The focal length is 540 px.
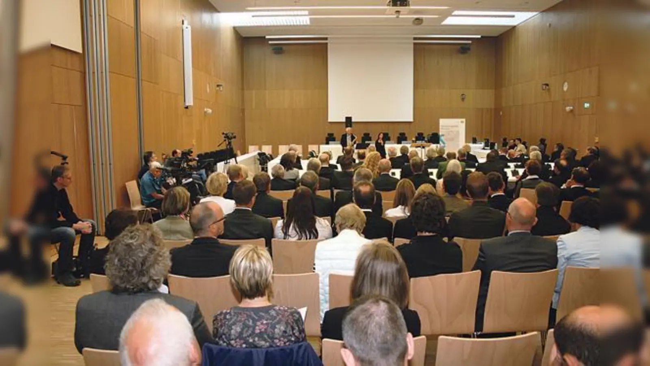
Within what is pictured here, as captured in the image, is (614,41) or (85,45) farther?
(85,45)

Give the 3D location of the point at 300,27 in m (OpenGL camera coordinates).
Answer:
(-0.83, 5.12, -17.83)

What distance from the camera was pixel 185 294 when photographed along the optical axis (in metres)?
3.12

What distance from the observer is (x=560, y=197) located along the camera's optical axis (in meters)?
5.97

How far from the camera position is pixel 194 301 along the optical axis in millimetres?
2402

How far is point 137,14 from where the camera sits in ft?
31.4

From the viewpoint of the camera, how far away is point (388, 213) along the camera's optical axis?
5.18 metres

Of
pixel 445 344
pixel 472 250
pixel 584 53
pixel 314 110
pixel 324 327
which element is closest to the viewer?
pixel 445 344

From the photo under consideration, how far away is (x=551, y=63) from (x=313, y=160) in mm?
10631

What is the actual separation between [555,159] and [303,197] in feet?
24.2

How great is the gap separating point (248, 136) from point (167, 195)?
16.2 meters

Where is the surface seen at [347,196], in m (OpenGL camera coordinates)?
(0.24, -0.15, -5.89)

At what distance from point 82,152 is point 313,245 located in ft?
17.4

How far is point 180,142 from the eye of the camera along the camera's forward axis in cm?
1206

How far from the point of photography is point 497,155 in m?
9.20

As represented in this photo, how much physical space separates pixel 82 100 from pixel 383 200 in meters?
4.63

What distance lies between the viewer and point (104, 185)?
8133 millimetres

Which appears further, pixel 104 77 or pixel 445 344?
pixel 104 77

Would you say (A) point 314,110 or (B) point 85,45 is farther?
(A) point 314,110

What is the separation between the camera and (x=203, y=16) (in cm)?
1410

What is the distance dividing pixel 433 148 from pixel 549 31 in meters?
7.76

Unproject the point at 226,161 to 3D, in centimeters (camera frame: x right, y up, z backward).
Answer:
(-217, 47, -1182)

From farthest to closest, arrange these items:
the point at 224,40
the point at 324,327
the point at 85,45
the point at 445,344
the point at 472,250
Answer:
the point at 224,40 > the point at 85,45 > the point at 472,250 > the point at 324,327 > the point at 445,344
